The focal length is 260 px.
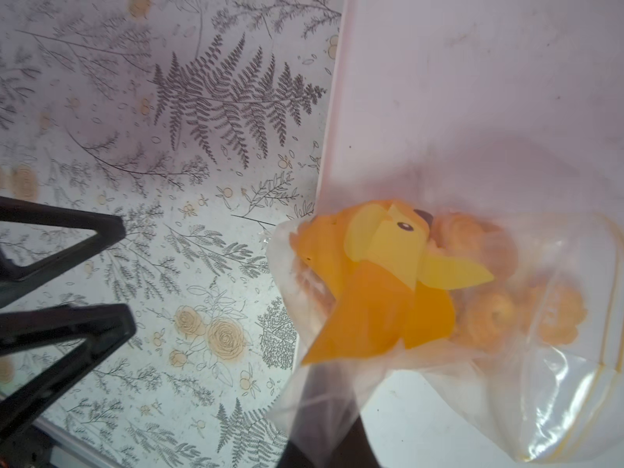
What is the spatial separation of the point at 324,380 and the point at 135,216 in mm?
258

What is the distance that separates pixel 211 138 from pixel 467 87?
0.688 feet

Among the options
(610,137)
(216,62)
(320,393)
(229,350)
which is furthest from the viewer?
(229,350)

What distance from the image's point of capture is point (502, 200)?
186 millimetres

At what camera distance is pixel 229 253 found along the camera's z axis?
9.60 inches

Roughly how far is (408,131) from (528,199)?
98 mm

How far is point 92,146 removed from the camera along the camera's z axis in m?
0.265

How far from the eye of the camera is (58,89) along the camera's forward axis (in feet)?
0.877

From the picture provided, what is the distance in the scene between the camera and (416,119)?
194 mm

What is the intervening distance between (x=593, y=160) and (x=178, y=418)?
1.348 feet

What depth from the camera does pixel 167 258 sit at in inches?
10.20

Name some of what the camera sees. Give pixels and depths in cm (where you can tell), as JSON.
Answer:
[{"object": "white tray", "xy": [523, 101], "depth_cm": 17.7}, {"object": "ziploc bag", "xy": [381, 284]}, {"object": "cookies", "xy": [494, 308]}]

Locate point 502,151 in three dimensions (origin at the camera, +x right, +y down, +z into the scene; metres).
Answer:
(0.139, -0.056, 0.183)

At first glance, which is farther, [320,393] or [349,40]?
[349,40]

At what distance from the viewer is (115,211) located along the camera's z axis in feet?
0.878

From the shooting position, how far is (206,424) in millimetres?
269

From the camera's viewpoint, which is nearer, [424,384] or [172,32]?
[424,384]

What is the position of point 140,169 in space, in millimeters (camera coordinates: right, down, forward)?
(-161, -57, 256)
